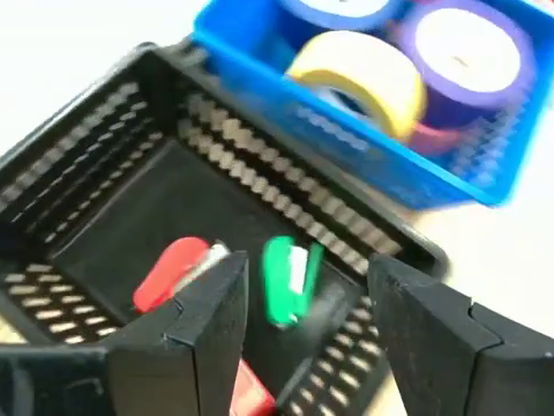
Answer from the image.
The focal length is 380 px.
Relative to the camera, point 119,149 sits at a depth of 17 centimetres.
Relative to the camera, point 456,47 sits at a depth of 17 centimetres.
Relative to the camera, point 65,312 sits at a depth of 14 centimetres.
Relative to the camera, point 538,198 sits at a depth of 21 centimetres.
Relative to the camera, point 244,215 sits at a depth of 19 centimetres.
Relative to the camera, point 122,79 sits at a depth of 15 centimetres.
